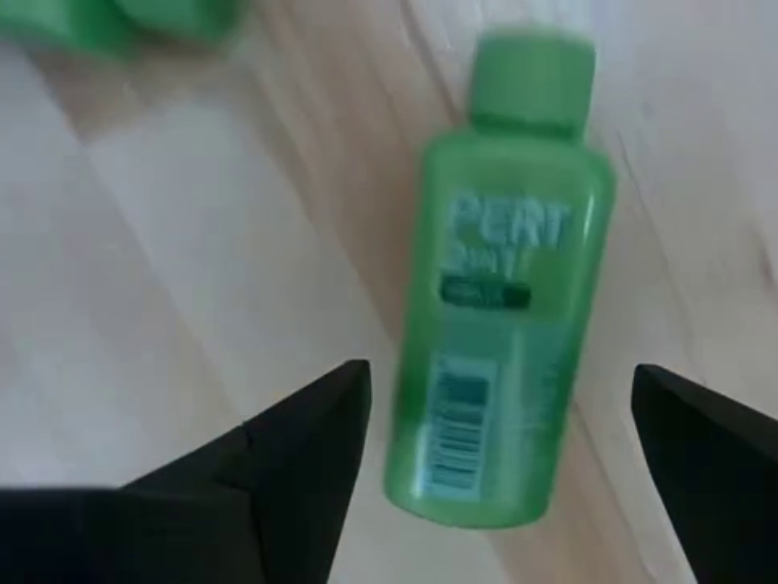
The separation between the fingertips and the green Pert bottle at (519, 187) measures 4.1 centimeters.
